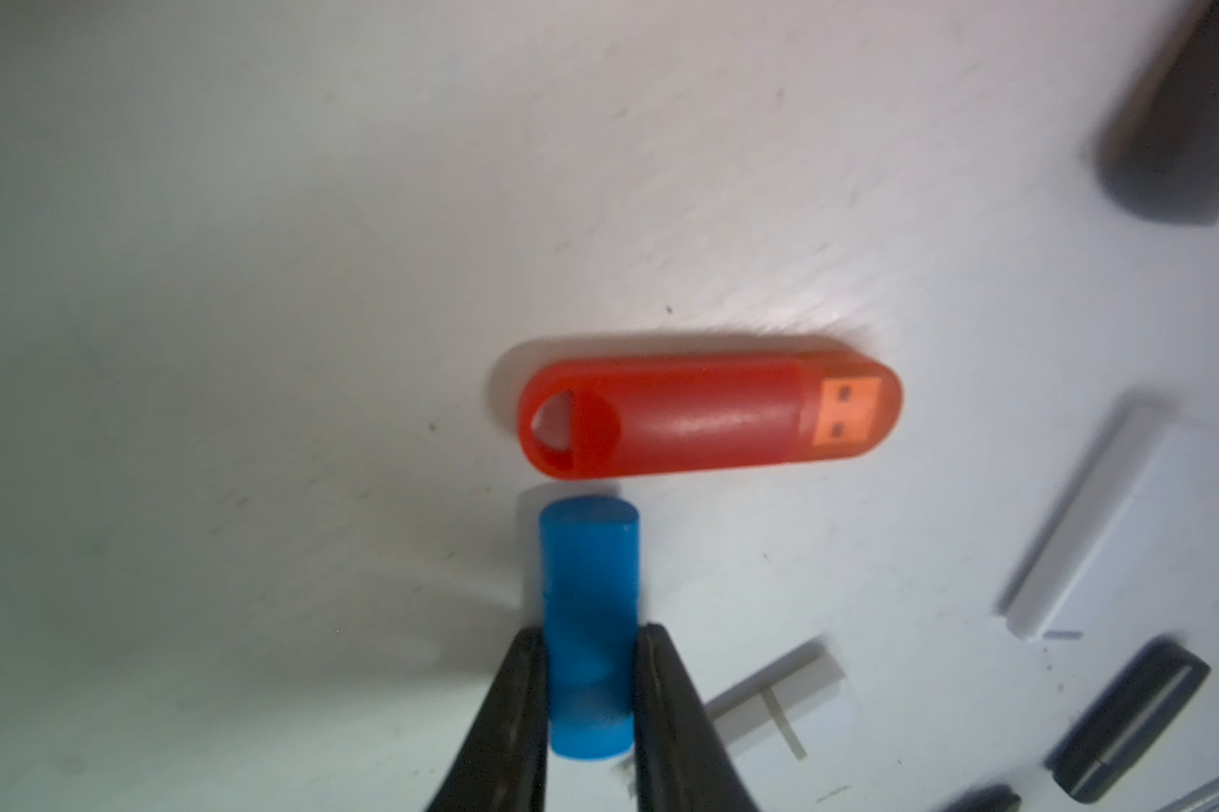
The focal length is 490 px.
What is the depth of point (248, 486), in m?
0.074
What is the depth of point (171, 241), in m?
0.061
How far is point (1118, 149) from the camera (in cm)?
7.7
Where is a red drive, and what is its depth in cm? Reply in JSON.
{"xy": [704, 413], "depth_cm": 7.5}
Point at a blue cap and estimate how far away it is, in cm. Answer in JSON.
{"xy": [587, 568], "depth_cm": 8.2}
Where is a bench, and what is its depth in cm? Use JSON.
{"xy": [208, 245], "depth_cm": 6.2}
